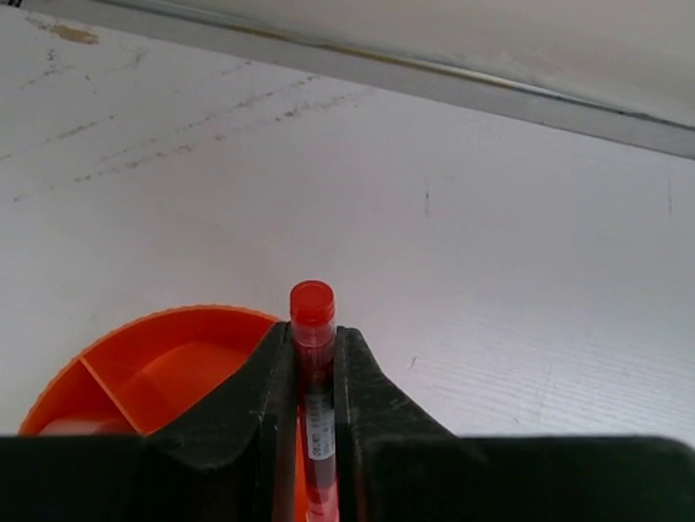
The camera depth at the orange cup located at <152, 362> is 25.9cm.
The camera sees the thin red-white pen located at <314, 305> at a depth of 11.5cm.
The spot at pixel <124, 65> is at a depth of 35.0cm.
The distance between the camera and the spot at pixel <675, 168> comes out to 34.8cm.
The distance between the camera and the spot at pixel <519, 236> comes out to 33.3cm.
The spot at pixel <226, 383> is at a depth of 10.1cm.
